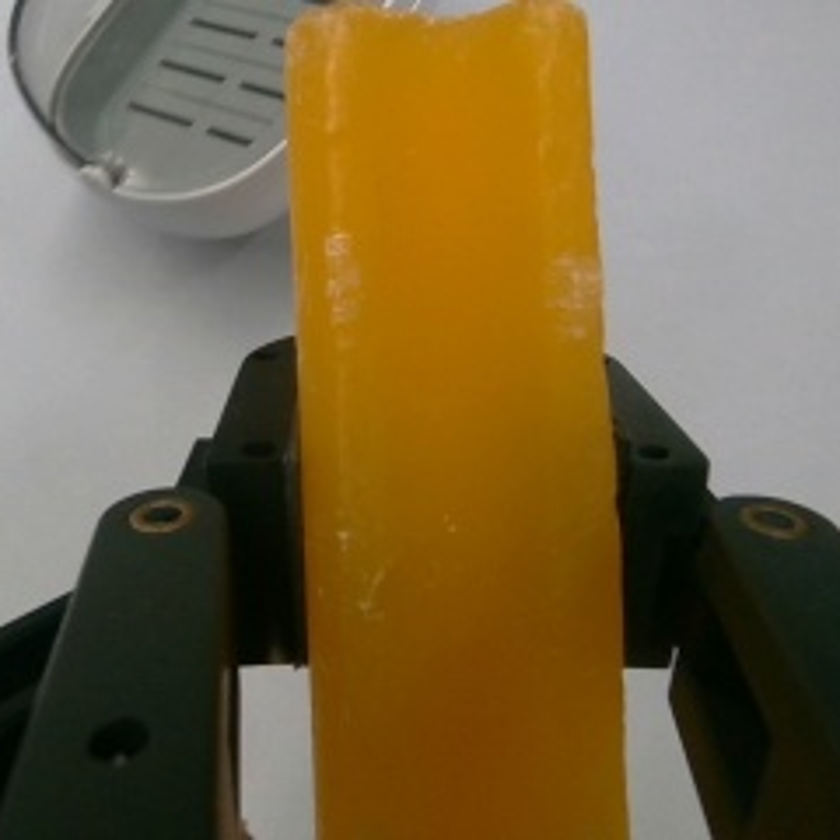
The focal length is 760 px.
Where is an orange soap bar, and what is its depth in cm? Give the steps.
Location: (449, 404)
Edge pixels: (298, 431), (609, 418)
Span in the image = √((609 - 298)² + (431 - 418)²) = 311 px
Actual span ≈ 3.3 cm
Depth = focal length · actual span / span in the image = 760 · 3.3 / 311 = 8.1 cm
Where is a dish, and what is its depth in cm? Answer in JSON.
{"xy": [159, 106], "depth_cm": 20.2}
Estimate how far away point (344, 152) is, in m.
0.080
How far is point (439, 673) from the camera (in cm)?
7.7
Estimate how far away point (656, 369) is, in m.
0.224
